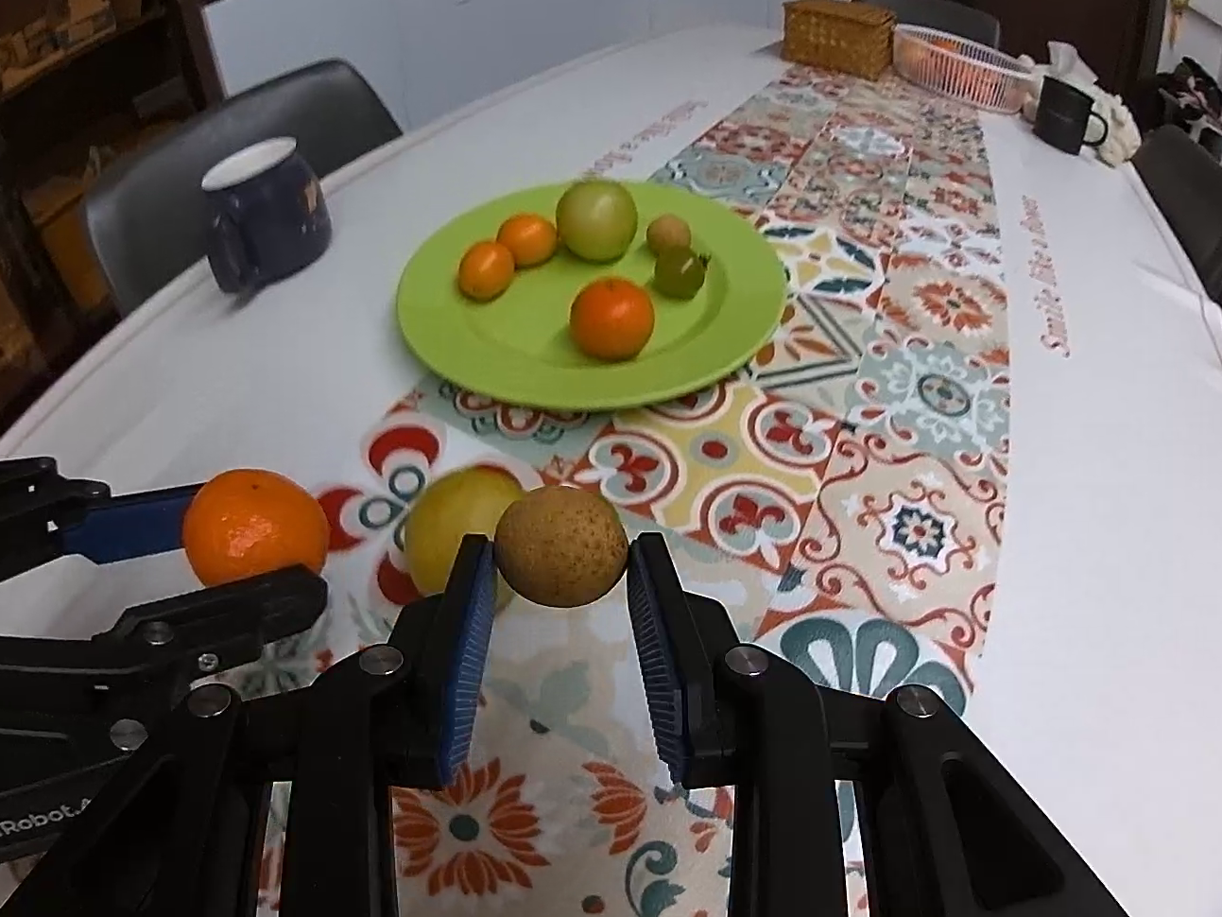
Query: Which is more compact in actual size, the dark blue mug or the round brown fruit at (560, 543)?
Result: round brown fruit
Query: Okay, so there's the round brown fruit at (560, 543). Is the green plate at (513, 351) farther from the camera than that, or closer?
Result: farther
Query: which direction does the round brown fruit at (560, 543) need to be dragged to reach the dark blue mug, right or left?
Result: left
